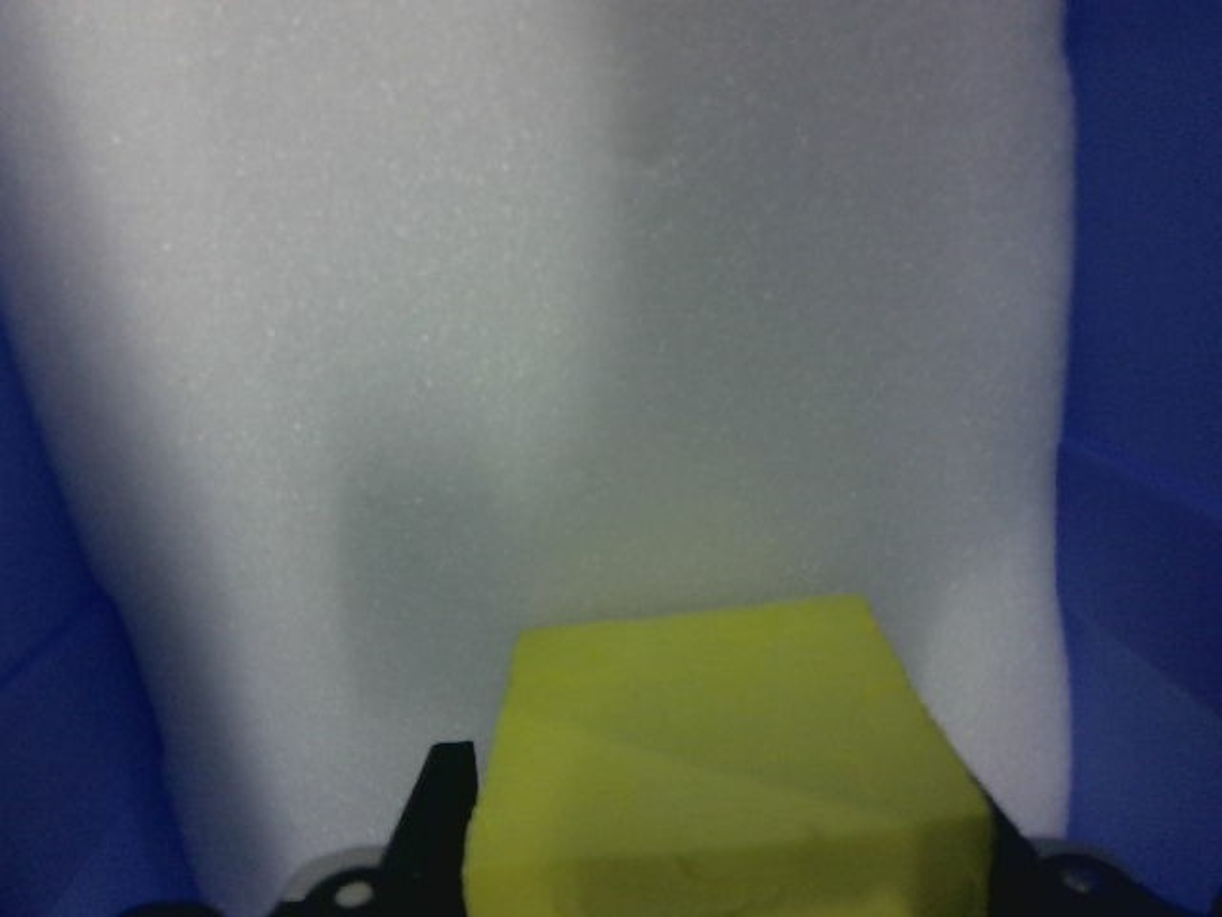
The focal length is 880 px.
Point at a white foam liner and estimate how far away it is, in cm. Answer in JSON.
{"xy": [575, 325], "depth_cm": 14.8}
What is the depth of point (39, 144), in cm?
13.5
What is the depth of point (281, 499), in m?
0.153
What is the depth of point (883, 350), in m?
0.152
